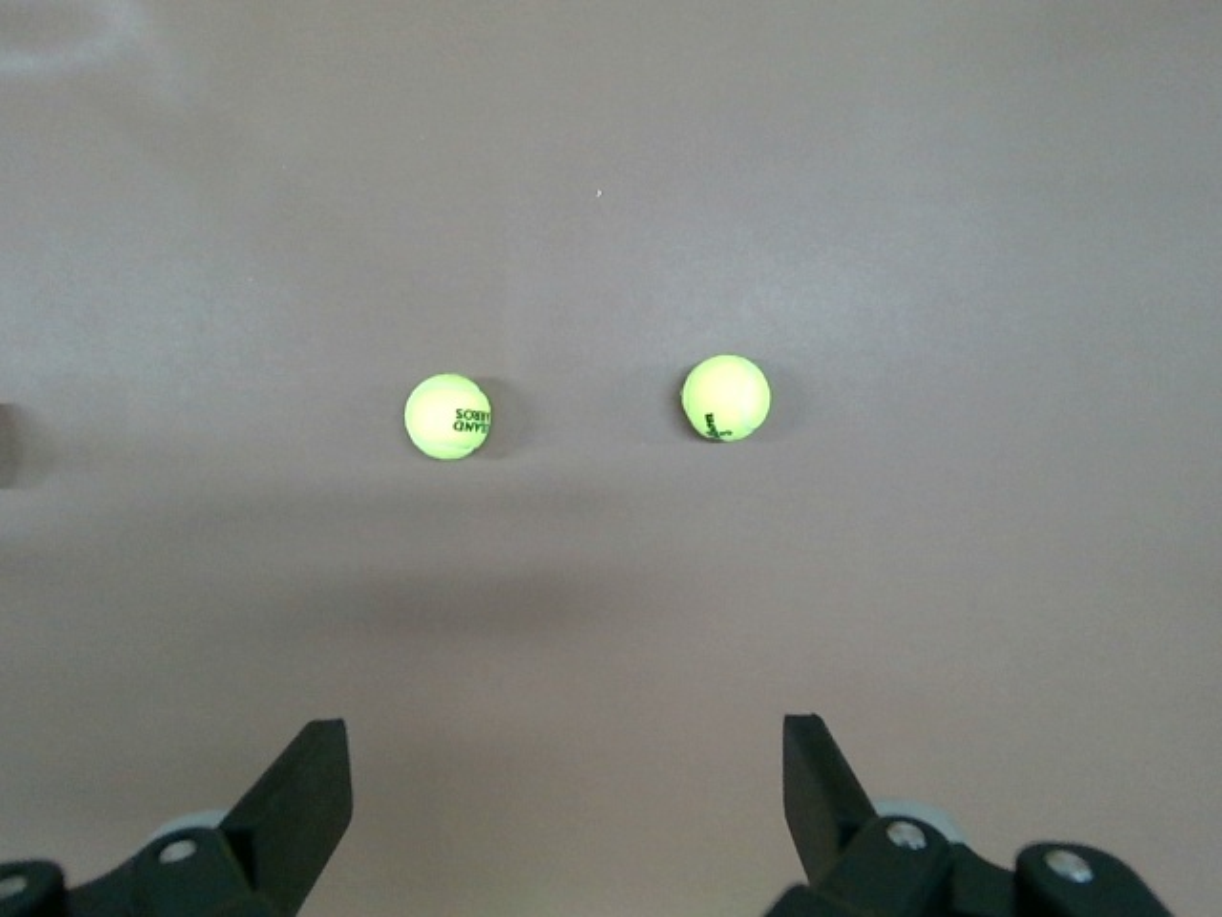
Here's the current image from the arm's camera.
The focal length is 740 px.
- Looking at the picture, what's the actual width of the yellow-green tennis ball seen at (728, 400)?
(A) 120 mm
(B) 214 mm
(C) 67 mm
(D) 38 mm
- C
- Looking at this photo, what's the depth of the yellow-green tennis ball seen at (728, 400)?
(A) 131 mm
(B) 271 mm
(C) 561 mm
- C
